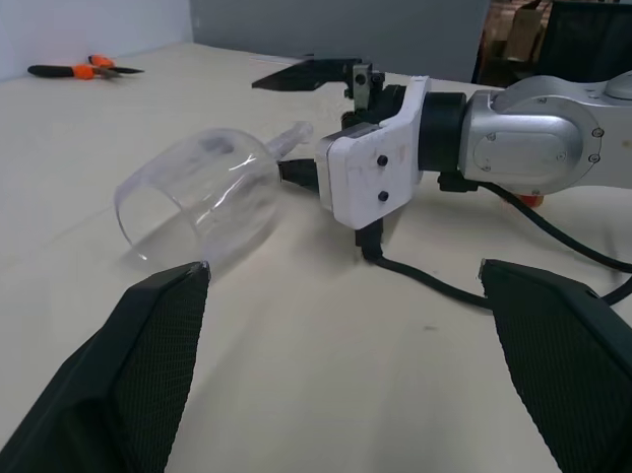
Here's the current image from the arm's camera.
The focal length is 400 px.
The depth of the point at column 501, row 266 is 9 cm.
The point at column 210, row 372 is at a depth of 18 cm.
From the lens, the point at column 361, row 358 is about 19 cm away.
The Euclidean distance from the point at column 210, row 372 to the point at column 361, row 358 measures 7 cm.
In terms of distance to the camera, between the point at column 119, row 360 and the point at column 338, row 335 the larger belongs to the point at column 338, row 335.
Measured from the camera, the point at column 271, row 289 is 23 cm away.
